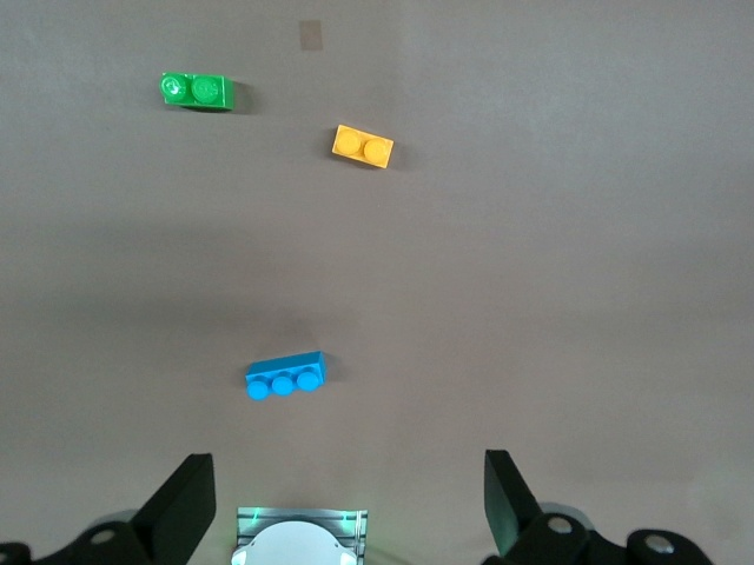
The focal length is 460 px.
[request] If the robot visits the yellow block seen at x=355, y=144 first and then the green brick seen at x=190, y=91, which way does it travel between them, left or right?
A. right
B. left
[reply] B
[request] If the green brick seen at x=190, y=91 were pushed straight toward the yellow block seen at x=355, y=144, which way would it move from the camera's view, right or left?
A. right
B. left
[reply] A
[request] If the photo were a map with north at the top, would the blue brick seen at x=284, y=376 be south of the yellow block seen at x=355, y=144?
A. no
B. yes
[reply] B
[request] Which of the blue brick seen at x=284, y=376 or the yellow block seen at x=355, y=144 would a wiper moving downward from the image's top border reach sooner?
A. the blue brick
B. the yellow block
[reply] B
